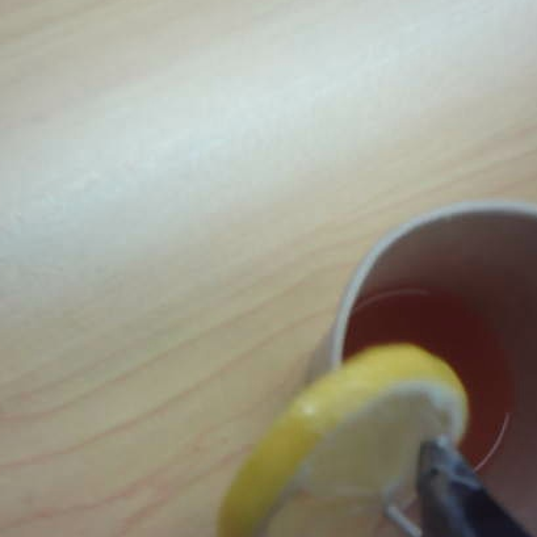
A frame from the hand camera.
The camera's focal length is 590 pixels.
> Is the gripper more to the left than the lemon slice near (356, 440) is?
yes
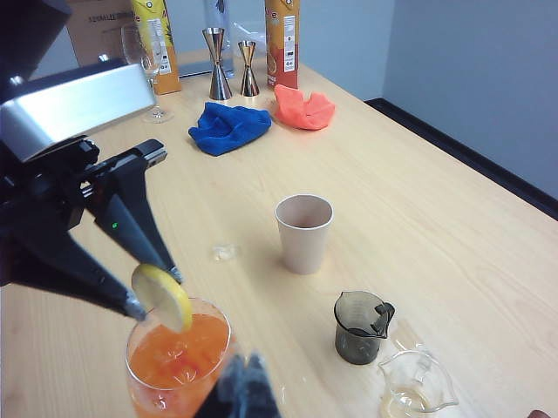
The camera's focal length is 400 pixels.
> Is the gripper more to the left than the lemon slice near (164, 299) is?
no
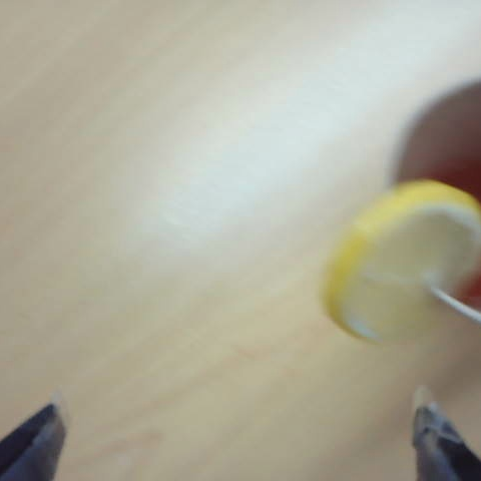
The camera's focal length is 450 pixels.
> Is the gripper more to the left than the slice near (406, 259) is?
yes
